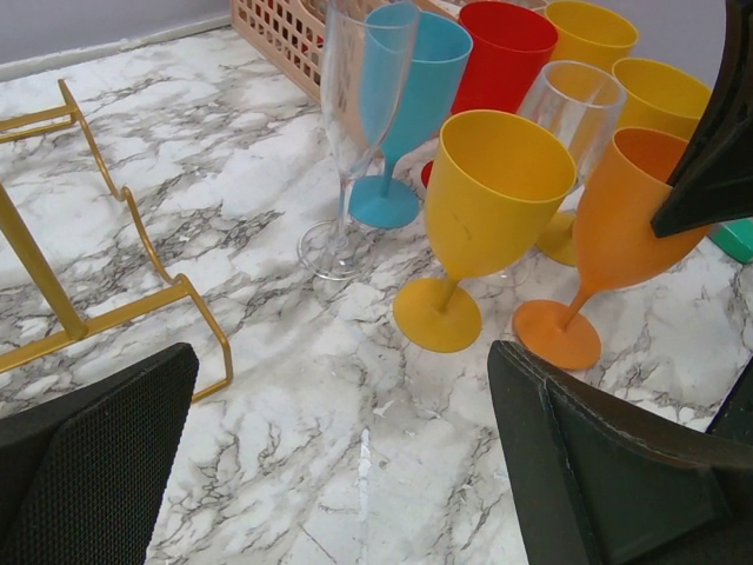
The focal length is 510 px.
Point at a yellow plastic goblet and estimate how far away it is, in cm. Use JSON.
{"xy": [505, 167], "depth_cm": 34.1}
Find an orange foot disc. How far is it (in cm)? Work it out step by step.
Position in the image: (567, 347)
Edge pixels: (516, 310), (599, 357)
Span in the image = sqrt((599 - 516)^2 + (357 - 310)^2) = 95 px
True span: about 7.6 cm
Distance from the camera = focal length * true span / span in the image = 510 * 7.6 / 95 = 40.8 cm
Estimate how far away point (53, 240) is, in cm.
41.7
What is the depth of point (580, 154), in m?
0.347
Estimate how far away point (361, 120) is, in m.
0.329
